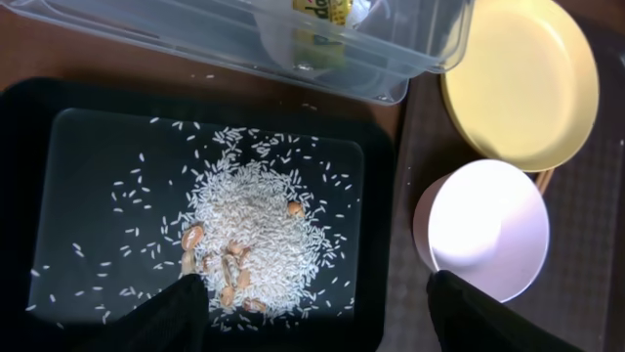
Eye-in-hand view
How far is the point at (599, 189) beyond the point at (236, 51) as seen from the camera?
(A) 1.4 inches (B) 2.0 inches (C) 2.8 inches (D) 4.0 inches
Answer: D
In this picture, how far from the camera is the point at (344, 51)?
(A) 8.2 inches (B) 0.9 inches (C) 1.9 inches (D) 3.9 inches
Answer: A
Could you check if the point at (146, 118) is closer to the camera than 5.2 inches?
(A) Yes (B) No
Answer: B
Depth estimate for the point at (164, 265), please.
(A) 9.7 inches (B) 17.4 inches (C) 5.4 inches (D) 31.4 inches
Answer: A
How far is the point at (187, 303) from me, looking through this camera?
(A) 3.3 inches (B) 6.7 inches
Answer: A
